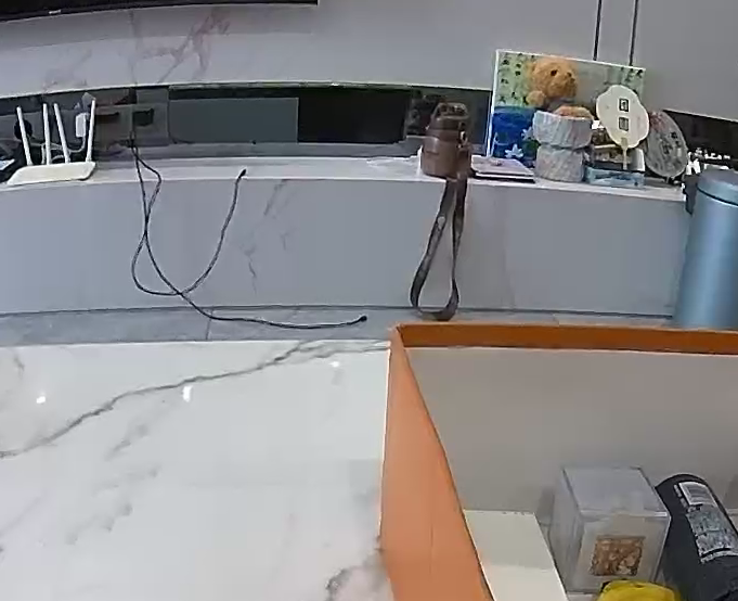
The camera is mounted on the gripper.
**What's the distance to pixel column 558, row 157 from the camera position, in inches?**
approx. 73in

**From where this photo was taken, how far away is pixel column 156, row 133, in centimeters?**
approx. 189cm

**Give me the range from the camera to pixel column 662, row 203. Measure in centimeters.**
approx. 178cm

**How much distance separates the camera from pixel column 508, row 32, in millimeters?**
approx. 1868mm

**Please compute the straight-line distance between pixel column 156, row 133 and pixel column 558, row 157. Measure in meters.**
approx. 0.95m

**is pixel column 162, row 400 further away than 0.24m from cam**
yes

